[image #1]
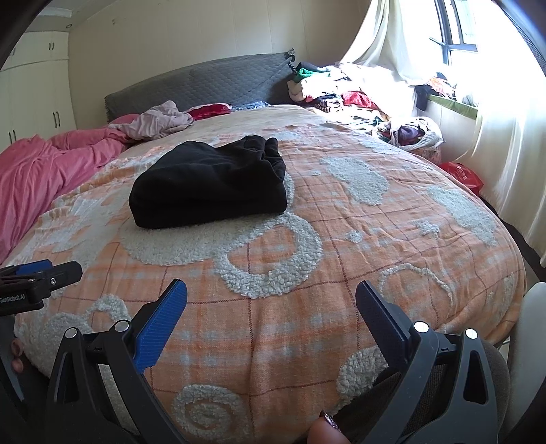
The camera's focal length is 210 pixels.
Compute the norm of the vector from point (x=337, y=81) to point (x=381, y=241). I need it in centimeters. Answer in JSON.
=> {"answer_cm": 181.8}
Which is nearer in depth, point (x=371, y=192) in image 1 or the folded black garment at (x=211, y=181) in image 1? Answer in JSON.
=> {"answer": "folded black garment at (x=211, y=181) in image 1"}
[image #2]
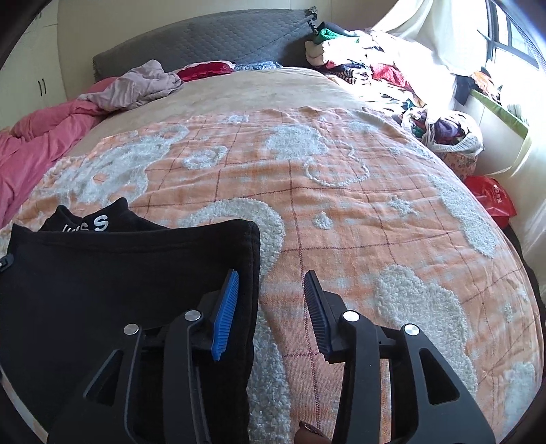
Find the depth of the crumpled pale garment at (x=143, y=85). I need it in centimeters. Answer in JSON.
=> {"answer_cm": 69.4}
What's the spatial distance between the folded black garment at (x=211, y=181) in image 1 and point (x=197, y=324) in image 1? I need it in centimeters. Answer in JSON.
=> {"answer_cm": 14.2}
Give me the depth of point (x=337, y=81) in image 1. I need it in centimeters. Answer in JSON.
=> {"answer_cm": 142.8}
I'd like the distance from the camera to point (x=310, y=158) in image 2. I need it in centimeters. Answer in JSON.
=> {"answer_cm": 25.2}
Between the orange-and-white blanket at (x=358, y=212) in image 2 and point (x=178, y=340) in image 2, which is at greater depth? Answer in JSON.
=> {"answer": "orange-and-white blanket at (x=358, y=212) in image 2"}
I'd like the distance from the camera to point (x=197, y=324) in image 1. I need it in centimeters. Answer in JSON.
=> {"answer_cm": 13.9}
